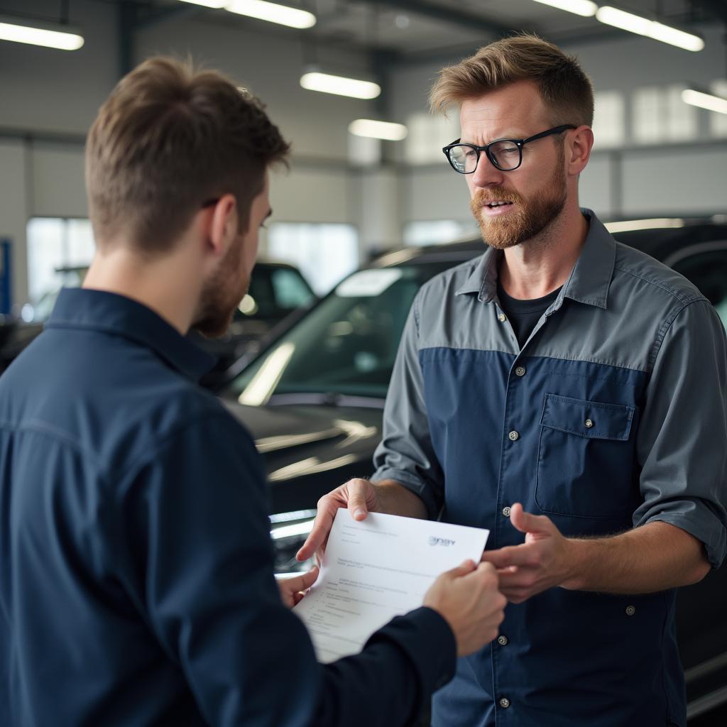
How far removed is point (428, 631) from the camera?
4.09ft

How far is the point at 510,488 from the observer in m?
1.92

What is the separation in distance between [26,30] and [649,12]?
1012cm

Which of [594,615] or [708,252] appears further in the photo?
[708,252]

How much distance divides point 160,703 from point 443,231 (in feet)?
64.2

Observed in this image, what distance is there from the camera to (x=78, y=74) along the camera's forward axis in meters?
15.4

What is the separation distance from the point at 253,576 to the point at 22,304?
15054 millimetres

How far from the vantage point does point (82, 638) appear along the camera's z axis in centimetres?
108

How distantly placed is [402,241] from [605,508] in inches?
761

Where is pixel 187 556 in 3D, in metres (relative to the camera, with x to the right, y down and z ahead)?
(-0.20, 0.22, 1.05)

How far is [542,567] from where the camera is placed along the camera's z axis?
5.02 feet

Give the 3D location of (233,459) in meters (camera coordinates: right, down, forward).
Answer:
(-0.15, 0.11, 1.10)

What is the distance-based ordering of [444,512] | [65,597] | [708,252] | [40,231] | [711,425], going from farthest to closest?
1. [40,231]
2. [708,252]
3. [444,512]
4. [711,425]
5. [65,597]

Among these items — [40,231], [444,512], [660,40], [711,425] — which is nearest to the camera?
[711,425]

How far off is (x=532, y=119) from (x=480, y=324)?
0.45 metres

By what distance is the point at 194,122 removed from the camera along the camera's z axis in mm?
1190

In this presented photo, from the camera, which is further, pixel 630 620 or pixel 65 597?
pixel 630 620

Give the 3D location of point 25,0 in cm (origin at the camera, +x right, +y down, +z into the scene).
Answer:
(-509, -547, 1410)

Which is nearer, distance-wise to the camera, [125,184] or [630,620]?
[125,184]

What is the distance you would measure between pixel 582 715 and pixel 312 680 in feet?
3.13

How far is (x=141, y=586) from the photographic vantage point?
1.08 m

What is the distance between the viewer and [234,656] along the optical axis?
1.04 m

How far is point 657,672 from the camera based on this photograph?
189 cm
